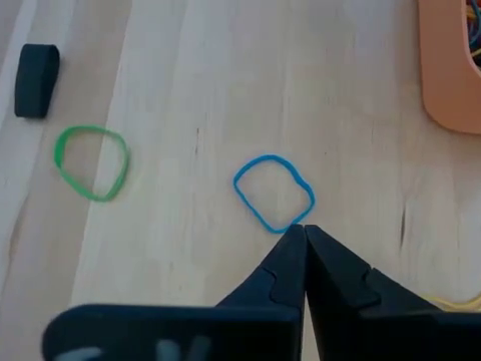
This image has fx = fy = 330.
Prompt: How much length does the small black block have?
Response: I make the small black block about 5.8 cm.

